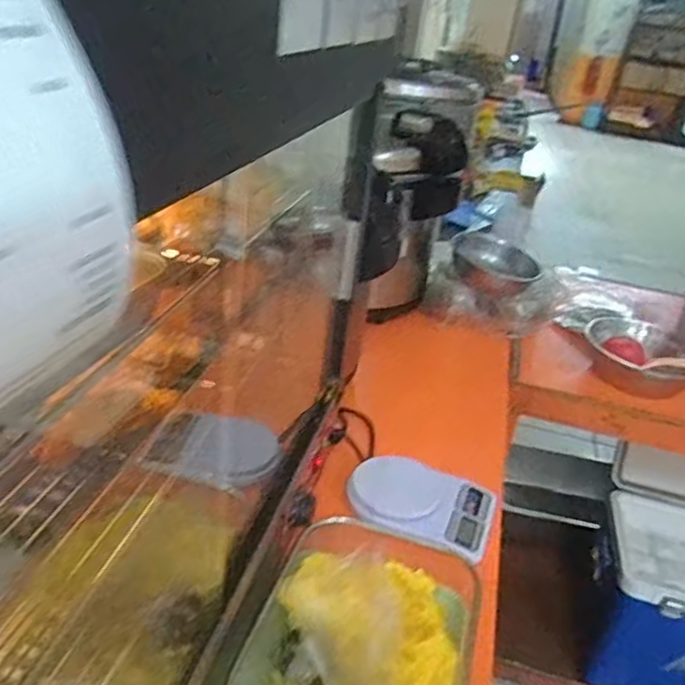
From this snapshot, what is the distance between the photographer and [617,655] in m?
1.562

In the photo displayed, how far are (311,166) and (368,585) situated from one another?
481 millimetres

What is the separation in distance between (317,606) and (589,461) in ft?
5.812

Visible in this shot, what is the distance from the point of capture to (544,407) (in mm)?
1305

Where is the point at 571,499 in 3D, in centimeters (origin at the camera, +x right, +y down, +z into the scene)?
(78.1, 53.5, 226.7)

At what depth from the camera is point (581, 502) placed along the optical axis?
226.2 centimetres

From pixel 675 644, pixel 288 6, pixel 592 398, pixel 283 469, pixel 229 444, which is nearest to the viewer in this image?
pixel 288 6

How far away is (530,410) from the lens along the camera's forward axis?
1302 millimetres

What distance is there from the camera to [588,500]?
7.387 feet

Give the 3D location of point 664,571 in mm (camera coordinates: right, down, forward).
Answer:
(758, 538, 1561)

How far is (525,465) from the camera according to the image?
2296mm

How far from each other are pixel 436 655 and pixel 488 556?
240 mm

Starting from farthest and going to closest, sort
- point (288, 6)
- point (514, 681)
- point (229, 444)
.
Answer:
point (514, 681), point (229, 444), point (288, 6)

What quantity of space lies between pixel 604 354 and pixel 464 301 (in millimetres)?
299

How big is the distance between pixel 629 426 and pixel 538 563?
696mm

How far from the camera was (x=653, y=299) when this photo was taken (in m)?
1.773

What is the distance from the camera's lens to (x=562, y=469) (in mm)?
2253

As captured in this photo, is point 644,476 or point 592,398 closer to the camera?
point 592,398

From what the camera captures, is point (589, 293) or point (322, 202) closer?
point (322, 202)

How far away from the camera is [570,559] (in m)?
1.814

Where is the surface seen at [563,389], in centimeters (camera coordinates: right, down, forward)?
(42.7, 9.1, 128.1)

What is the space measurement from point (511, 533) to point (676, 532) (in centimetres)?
41.5

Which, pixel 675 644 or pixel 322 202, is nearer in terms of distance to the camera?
pixel 322 202
